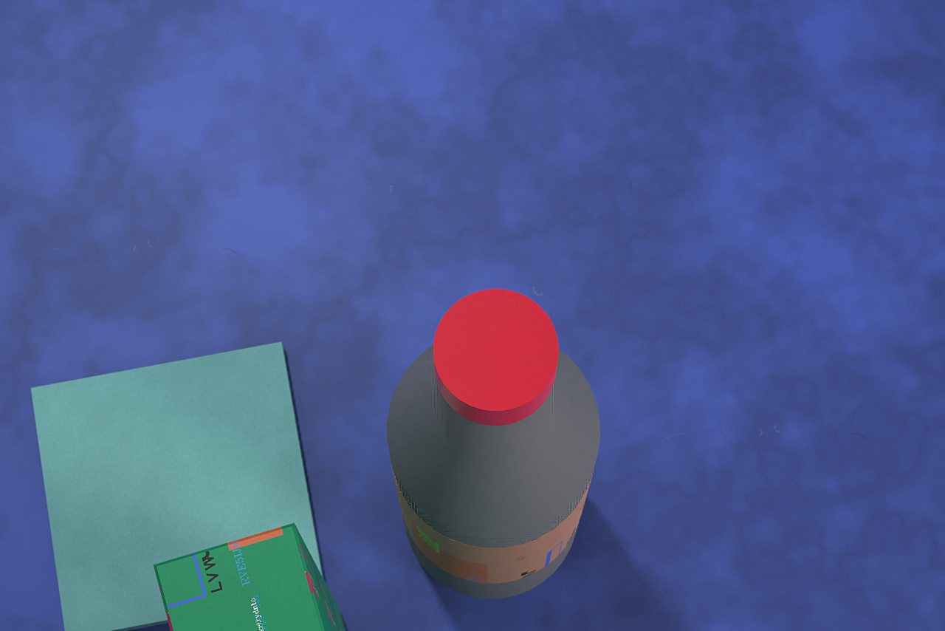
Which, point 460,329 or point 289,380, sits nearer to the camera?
point 460,329

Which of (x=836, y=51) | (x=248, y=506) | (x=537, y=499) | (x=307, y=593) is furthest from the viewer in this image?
(x=836, y=51)

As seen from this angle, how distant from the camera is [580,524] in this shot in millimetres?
728

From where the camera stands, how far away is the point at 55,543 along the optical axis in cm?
71.9

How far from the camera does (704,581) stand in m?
0.722

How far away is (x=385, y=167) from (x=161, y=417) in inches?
4.74

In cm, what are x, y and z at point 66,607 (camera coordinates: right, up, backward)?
(-13.6, -9.8, -71.3)

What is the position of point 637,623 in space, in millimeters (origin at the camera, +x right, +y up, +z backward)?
(56, -104, -719)

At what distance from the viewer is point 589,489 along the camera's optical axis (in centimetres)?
73.1

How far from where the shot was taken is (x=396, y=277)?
0.750 meters

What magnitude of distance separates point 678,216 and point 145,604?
0.230 m

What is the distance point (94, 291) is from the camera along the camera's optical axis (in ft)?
2.458

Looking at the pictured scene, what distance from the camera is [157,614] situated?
0.713m

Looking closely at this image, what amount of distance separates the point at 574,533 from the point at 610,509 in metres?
0.040

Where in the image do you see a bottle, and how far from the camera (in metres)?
[492,447], 0.542 metres

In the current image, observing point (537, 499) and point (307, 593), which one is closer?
point (307, 593)

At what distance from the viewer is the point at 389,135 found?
0.764 meters

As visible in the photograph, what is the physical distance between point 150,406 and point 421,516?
16.0 centimetres
